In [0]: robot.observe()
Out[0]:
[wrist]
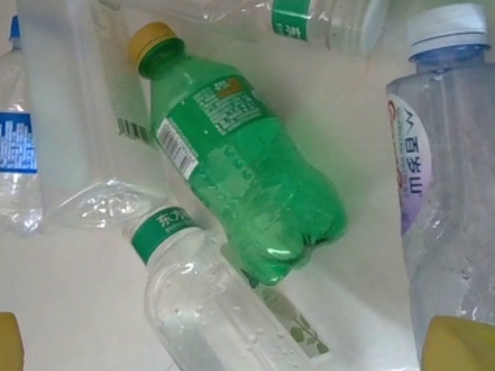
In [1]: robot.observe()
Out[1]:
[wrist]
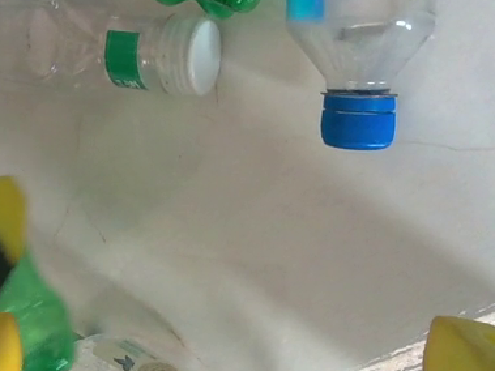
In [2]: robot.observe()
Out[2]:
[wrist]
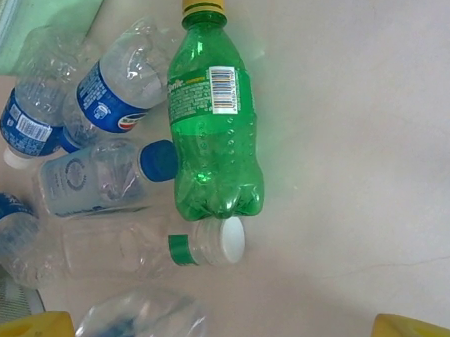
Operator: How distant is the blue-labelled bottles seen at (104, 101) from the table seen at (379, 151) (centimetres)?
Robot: Roughly 20.5 cm
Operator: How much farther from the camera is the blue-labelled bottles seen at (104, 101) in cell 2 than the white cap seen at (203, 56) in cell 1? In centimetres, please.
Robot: 5.6 cm
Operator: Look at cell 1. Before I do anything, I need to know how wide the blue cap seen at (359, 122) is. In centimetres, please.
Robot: Roughly 2.9 cm
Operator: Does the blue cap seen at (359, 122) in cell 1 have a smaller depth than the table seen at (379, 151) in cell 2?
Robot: Yes
